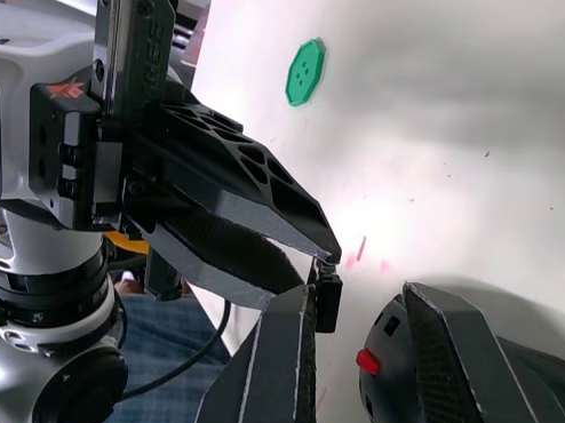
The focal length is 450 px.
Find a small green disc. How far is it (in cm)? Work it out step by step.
Pixel: (304, 73)
Edges: (290, 104), (320, 40)
Span in the image = √((320 - 290)² + (104 - 40)²) = 71 px
True span ≈ 4.7 cm
Depth = focal length · true span / span in the image = 450 · 4.7 / 71 = 29.8 cm
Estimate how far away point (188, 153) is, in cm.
11.8
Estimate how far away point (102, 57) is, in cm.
11.9
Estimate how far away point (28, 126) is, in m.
0.138
